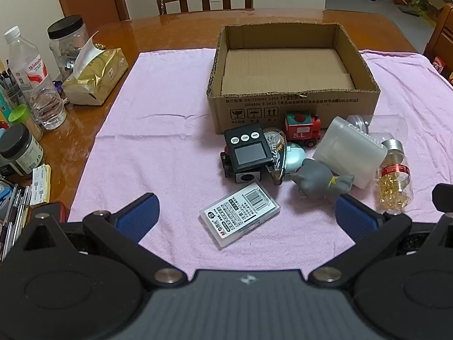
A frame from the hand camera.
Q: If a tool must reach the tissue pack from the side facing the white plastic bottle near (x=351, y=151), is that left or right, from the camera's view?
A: Right
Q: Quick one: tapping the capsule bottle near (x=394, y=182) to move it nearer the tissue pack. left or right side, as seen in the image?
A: Right
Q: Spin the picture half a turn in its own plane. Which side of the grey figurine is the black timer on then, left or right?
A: Right
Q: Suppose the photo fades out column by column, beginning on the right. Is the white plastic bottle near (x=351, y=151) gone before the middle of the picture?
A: Yes
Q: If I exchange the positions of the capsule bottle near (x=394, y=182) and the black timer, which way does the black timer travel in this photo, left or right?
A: Right
